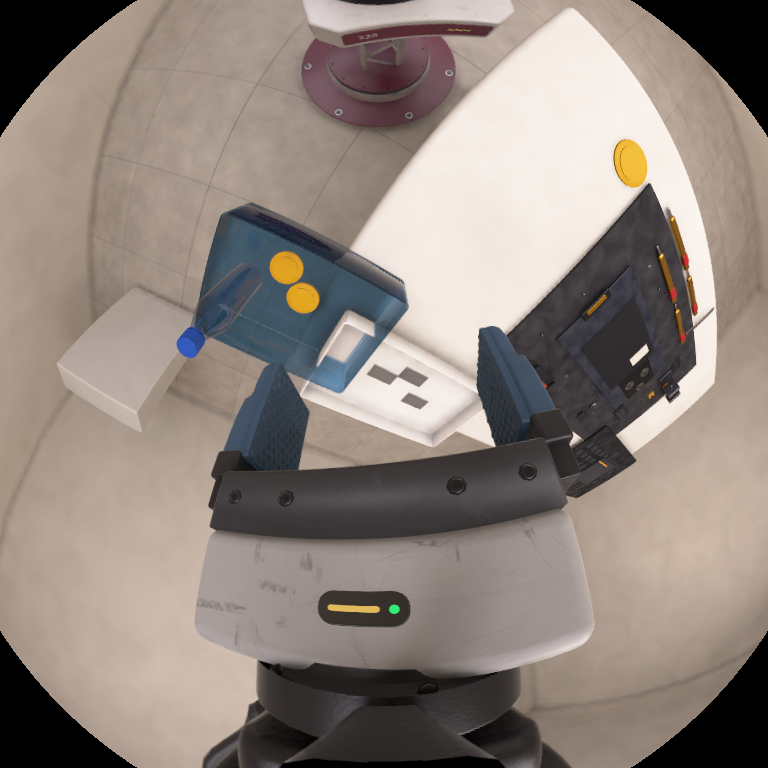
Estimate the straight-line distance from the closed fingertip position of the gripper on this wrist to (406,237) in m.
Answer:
0.356

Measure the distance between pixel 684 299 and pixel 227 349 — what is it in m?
2.047

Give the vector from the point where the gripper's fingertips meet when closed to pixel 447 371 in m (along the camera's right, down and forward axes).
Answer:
(0.129, -0.021, 0.416)

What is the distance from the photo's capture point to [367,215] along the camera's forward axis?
0.986m

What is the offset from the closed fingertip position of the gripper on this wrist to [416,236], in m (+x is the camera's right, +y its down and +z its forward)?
(0.053, -0.233, 0.267)

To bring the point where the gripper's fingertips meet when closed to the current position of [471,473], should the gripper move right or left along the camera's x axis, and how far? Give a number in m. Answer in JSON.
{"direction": "right", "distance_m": 0.021}

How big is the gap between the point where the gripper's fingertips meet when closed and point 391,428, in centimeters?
55.6

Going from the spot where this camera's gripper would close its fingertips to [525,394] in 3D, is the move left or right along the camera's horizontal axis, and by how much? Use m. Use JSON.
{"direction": "right", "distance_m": 0.046}

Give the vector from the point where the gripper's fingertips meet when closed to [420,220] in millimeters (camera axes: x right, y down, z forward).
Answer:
(58, -253, 247)

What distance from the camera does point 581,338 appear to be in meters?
0.507

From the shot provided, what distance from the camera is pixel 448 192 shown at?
13.53 inches

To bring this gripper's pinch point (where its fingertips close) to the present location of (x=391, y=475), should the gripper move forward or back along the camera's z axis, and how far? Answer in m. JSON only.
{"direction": "back", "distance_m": 0.067}

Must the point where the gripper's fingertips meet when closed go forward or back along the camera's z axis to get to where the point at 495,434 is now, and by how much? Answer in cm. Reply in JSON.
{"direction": "back", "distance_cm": 2.4}

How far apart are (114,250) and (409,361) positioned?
1.787 meters

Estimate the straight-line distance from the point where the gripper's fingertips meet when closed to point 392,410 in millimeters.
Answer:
548

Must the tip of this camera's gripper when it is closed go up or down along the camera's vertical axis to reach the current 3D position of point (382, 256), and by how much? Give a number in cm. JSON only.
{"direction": "up", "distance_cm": 20.7}

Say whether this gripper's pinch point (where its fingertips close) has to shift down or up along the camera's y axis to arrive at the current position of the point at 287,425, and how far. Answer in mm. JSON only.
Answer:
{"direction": "down", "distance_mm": 23}

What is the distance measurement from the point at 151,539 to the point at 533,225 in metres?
2.136

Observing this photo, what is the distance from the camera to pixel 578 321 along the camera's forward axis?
477 millimetres

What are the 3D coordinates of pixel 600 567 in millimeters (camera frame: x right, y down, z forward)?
(2172, 1841, 1706)
